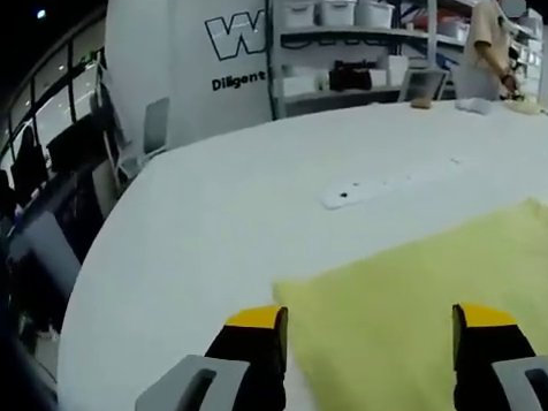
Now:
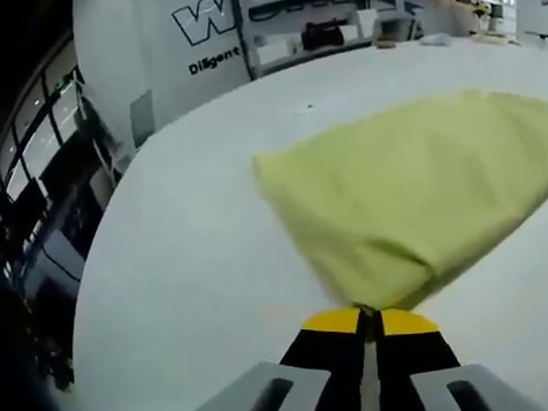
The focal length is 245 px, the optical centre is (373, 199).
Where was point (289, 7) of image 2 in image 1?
[322, 40]
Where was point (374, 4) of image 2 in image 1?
[405, 50]
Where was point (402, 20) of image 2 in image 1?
[432, 73]
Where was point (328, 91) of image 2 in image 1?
[365, 169]
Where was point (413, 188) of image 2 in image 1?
hidden
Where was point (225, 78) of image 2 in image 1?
[245, 102]
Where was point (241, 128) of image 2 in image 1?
[255, 200]
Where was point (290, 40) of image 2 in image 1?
[318, 76]
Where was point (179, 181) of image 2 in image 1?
[173, 261]
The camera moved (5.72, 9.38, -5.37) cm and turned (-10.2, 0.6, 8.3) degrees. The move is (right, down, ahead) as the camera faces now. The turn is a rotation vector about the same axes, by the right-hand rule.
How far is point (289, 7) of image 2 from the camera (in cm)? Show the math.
Match in image 1: (322, 40)
Lens distortion: too large to triangulate
Depth ≈ 182.6 cm
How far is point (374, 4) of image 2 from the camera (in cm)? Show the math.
Match in image 1: (405, 50)
Lens distortion: too large to triangulate
Depth ≈ 226.6 cm
